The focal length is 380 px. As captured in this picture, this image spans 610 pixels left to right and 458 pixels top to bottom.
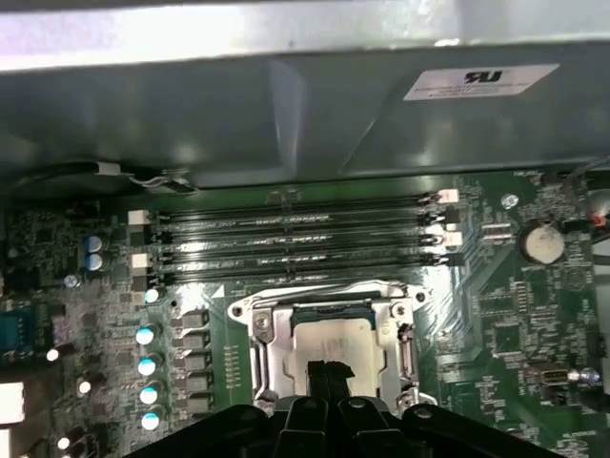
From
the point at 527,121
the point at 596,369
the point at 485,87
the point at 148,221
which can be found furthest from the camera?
the point at 596,369

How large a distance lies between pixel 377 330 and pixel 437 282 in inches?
1.61

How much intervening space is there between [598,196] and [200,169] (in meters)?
0.222

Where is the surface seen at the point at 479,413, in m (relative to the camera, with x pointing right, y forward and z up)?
(0.092, 0.195, -0.094)

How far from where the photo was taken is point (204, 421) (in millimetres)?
102

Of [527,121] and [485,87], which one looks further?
[527,121]

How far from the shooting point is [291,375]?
18.7 cm

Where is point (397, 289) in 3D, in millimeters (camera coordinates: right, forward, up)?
(49, 193, -29)

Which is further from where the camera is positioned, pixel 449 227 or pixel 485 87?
pixel 449 227

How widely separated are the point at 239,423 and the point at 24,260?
153 mm

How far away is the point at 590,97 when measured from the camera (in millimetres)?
103

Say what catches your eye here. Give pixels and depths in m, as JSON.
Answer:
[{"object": "cpu cover", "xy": [262, 357], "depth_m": 0.187}]

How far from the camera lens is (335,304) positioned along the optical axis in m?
0.189

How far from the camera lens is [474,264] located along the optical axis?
197mm

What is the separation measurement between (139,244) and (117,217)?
0.093ft

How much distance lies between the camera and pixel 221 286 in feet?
0.630

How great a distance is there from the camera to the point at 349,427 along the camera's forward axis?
0.100 meters

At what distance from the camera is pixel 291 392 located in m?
0.186
